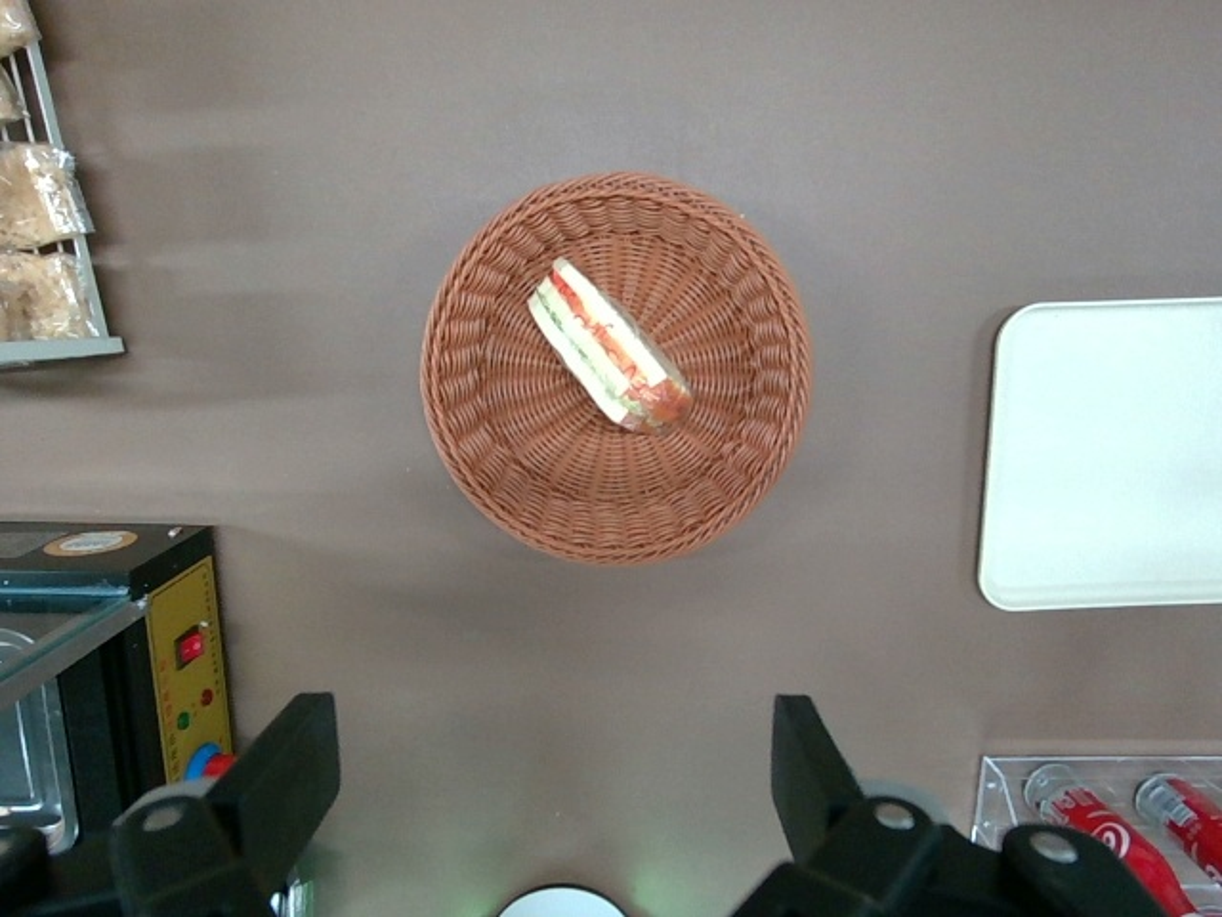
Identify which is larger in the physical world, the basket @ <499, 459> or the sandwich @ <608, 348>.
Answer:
the basket
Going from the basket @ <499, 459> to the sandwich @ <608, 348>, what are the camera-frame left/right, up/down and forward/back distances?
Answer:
right 9.0 cm, up 7.4 cm, back 10.4 cm
